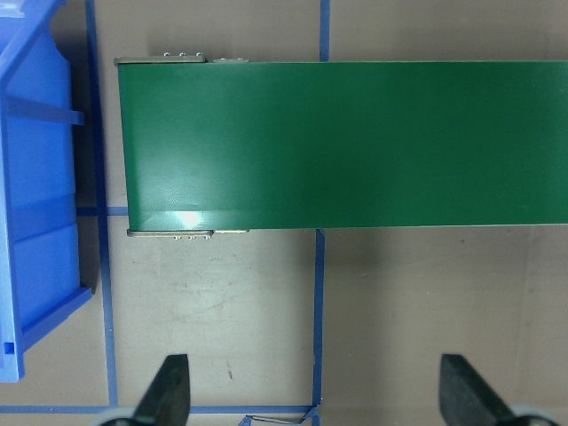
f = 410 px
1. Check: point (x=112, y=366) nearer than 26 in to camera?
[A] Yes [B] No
[A]
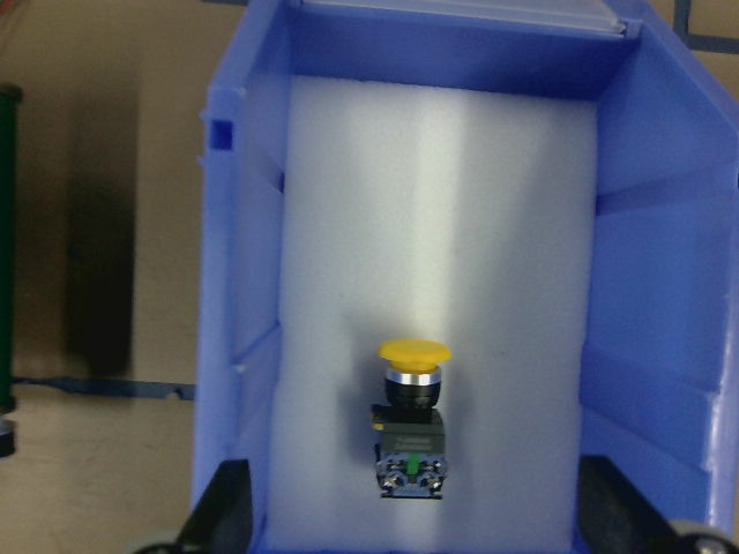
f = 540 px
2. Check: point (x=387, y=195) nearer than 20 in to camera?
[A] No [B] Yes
[B]
